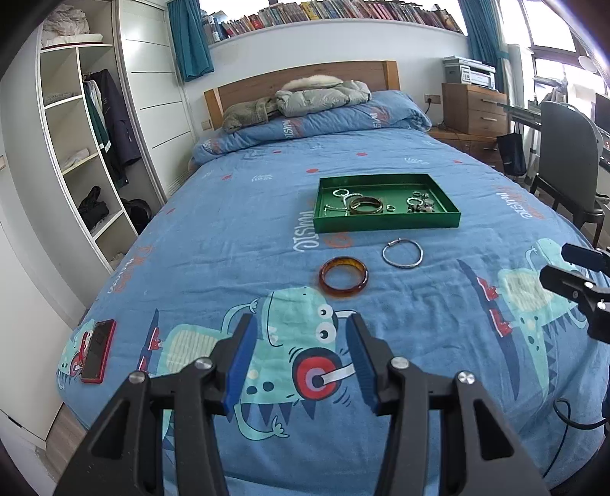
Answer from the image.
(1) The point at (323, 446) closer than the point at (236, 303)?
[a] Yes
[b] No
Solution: a
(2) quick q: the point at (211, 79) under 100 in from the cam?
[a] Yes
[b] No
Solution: a
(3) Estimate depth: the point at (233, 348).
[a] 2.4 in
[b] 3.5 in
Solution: b
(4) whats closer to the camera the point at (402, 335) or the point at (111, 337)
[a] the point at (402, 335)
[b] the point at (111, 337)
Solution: a
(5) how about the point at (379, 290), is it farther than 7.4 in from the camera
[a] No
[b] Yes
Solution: b
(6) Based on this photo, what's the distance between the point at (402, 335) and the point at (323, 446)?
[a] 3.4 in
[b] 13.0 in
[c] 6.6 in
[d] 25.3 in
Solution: c
